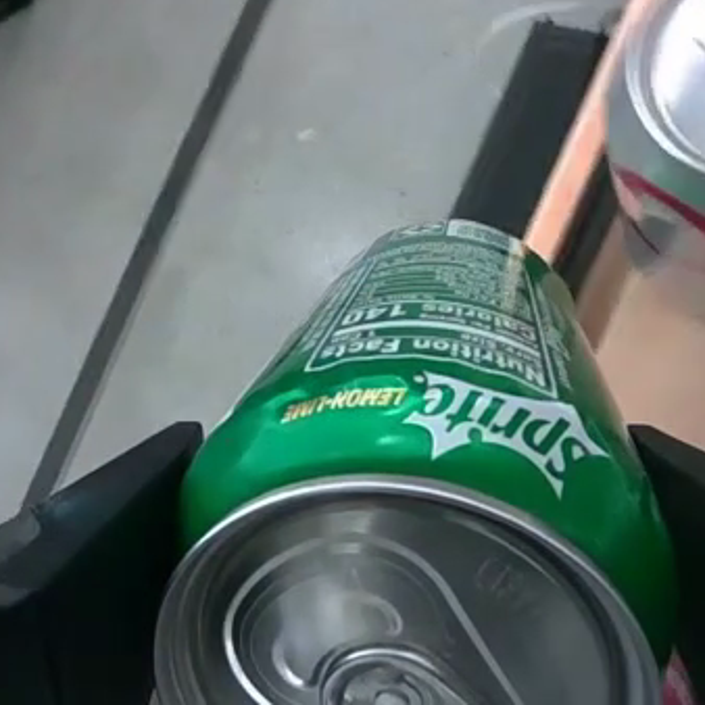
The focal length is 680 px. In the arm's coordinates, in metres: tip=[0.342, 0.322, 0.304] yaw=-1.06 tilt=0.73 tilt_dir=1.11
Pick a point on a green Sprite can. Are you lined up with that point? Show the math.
Green Sprite can: at (447, 455)
Going straight down, the gripper lands at: (410, 453)
Error right in the picture: about 0.019 m
Error up in the picture: about -0.003 m
Picture right, in the arm's axes = (cos(yaw), sin(yaw)) = (cos(-1.06), sin(-1.06)) = (0.489, -0.872)
Picture up, in the arm's axes = (-sin(yaw), cos(yaw)) = (0.872, 0.489)
Move = error right * picture right + error up * picture up = 0.019 * (0.489, -0.872) + (-0.003) * (0.872, 0.489) = (0.007, -0.018) m
Goal = tip + move = (0.342, 0.322) + (0.007, -0.018) = (0.349, 0.304) m
Length of the move = sqrt(0.007^2 + (-0.018)^2) = 0.019 m
Lined up (within 0.02 m)? 0.019 < 0.02, so yes
